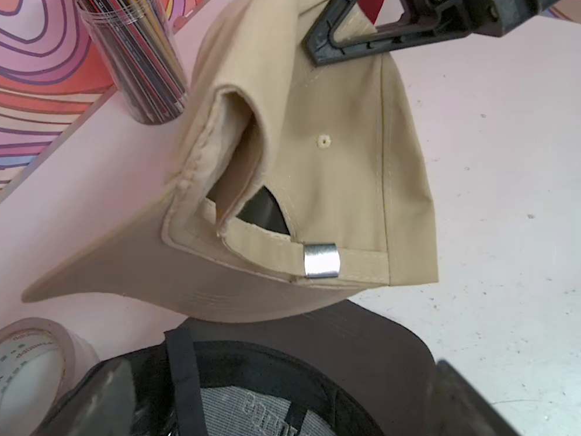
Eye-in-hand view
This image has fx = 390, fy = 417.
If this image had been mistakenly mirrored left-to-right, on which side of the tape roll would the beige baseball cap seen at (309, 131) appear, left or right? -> left
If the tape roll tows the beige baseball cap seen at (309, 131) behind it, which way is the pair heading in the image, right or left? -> left
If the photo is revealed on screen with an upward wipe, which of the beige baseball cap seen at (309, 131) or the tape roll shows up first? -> the tape roll
